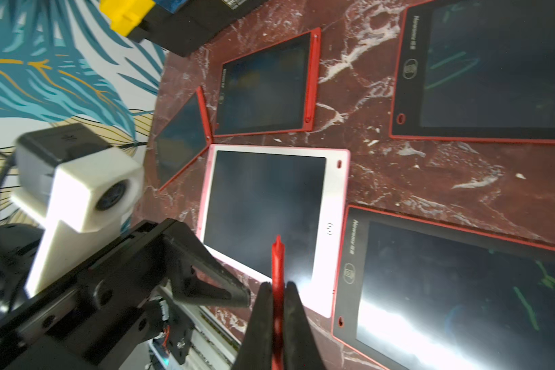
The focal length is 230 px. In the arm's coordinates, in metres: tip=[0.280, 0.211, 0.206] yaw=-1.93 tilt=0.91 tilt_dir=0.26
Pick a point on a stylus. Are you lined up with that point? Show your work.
Stylus: pixel (277, 256)
Where the gripper would land if it went straight down: (385, 251)
Gap right in the picture ≈ 0.009 m (measured parallel to the ground, though from here the point appears left of the landing spot)
Gap up in the picture ≈ 0.016 m (measured parallel to the ground, though from here the point appears below the landing spot)
Picture right, in the arm's axes = (cos(yaw), sin(yaw)) = (cos(-1.93), sin(-1.93)) = (-0.352, -0.936)
Picture up, in the arm's axes = (-sin(yaw), cos(yaw)) = (0.936, -0.352)
Move = gap right × picture right + gap up × picture up = 0.009 × (-0.352, -0.936) + 0.016 × (0.936, -0.352) = (0.012, -0.014) m
New position = tip + move = (0.280, 0.211) + (0.012, -0.014) = (0.292, 0.197) m
Length of the move = √(0.012² + (-0.014)²) = 0.018 m
Lined up (within 0.02 m)? 0.018 < 0.02, so yes
